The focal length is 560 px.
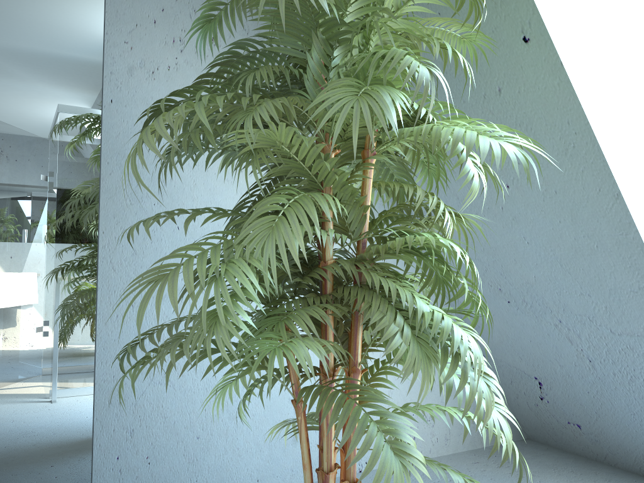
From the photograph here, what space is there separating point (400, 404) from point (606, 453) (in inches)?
38.7

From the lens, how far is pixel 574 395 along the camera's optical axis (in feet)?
8.29

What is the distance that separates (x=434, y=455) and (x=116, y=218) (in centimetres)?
187

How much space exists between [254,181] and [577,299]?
137 centimetres

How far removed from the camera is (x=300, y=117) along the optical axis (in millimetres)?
1196

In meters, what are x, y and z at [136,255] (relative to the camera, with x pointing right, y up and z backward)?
(-0.70, -0.05, -2.10)

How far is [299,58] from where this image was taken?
1370mm

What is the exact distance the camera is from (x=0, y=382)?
188cm

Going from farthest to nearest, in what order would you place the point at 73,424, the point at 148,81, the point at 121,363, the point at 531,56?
the point at 148,81 → the point at 73,424 → the point at 531,56 → the point at 121,363

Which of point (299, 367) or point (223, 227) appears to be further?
point (223, 227)

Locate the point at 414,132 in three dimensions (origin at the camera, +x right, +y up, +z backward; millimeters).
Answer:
(171, 202, -1031)

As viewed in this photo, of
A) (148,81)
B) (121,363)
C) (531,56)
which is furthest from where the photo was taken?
(148,81)

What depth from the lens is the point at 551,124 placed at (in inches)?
69.9

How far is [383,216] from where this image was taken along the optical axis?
53.2 inches

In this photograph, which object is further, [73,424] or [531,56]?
[73,424]

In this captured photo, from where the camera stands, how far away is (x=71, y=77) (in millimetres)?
2027

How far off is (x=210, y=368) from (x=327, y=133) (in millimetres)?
568

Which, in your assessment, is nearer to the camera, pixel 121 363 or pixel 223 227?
pixel 121 363

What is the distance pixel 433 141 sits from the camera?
98cm

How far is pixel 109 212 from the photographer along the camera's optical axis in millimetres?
2055

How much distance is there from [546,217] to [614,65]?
21.6 inches

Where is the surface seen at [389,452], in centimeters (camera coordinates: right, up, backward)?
(12, -39, -102)

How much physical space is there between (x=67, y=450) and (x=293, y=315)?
53.9 inches
